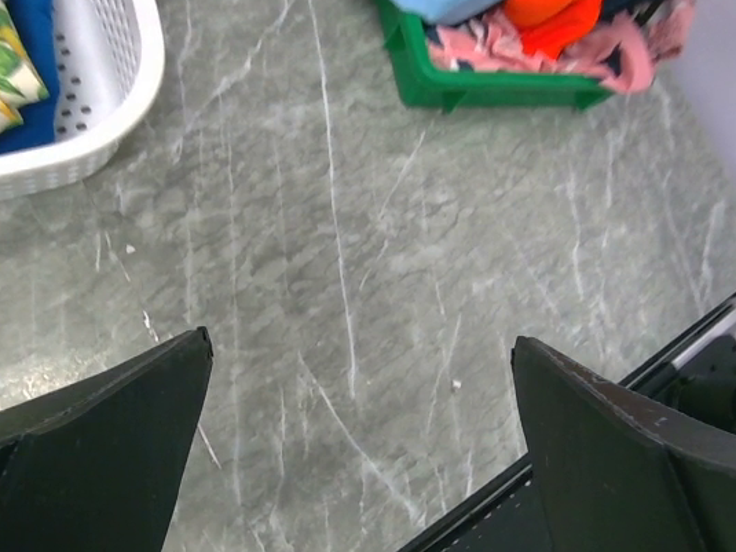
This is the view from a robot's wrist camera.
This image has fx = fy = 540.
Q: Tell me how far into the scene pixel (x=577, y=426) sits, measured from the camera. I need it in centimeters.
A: Roughly 10 centimeters
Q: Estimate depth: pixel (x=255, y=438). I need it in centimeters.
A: Roughly 34 centimeters
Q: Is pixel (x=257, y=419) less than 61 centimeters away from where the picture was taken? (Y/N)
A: Y
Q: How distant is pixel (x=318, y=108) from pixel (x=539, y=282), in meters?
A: Roughly 0.23 meters
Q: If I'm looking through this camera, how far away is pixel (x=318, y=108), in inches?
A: Roughly 17 inches
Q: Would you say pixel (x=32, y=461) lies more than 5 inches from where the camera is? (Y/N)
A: N
